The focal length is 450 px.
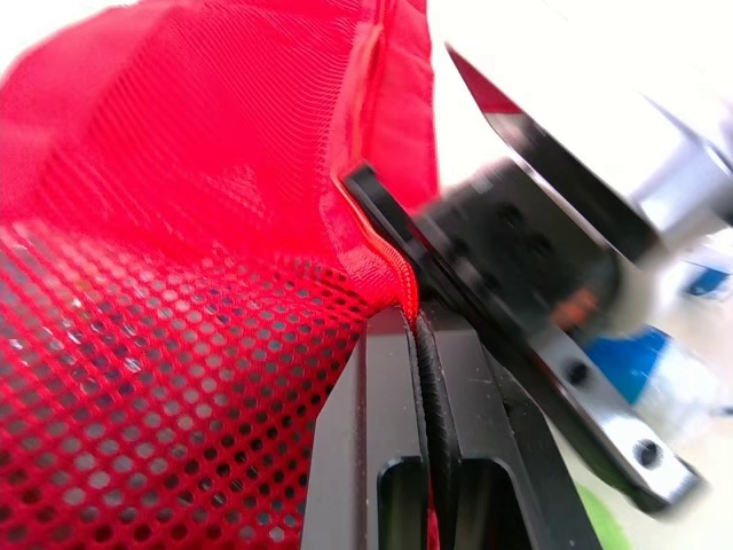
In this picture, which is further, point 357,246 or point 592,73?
point 357,246

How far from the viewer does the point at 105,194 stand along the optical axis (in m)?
0.129

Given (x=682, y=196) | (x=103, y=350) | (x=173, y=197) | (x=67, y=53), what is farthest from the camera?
(x=67, y=53)

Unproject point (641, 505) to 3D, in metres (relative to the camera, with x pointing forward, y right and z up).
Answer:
(0.086, 0.054, -0.045)

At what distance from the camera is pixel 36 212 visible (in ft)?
0.387

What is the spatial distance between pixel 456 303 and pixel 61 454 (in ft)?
0.282

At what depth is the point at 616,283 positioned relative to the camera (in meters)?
0.104

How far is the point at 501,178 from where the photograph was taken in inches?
4.48

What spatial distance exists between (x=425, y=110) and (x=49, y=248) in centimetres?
15.9

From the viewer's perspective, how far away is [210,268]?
11.8 cm

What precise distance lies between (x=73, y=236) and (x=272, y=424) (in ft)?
0.237

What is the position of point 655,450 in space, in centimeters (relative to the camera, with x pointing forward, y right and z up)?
(8.7, 5.7, -3.5)

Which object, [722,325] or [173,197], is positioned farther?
[722,325]

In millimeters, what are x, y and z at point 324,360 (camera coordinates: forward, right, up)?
(103, -10, -20)

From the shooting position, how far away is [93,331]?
0.098 metres

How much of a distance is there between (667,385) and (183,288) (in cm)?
13.3

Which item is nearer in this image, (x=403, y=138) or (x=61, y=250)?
(x=61, y=250)

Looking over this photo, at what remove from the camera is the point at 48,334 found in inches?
3.78

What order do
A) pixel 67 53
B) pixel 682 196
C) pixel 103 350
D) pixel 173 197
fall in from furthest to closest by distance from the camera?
pixel 67 53, pixel 173 197, pixel 103 350, pixel 682 196

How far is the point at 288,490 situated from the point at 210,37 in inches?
7.25

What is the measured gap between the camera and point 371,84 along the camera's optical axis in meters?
0.200

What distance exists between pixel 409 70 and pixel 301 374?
0.171 meters

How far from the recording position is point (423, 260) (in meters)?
0.108
